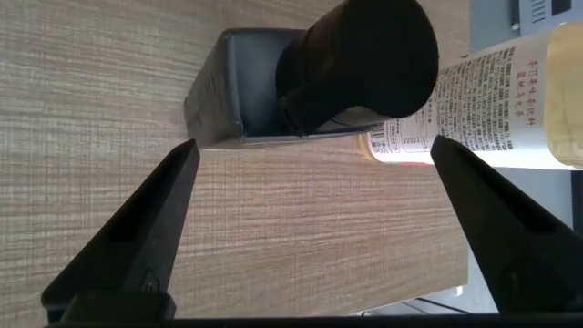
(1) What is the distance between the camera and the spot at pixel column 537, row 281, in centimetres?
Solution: 6.9 centimetres
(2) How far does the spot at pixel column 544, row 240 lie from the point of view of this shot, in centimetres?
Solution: 7.2 centimetres
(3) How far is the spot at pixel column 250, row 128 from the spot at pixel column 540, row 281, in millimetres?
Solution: 80 millimetres
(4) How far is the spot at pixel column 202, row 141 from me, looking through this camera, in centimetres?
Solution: 13.4 centimetres
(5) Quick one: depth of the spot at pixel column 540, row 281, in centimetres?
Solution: 6.9 centimetres
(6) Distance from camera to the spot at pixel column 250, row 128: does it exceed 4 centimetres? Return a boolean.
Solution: true
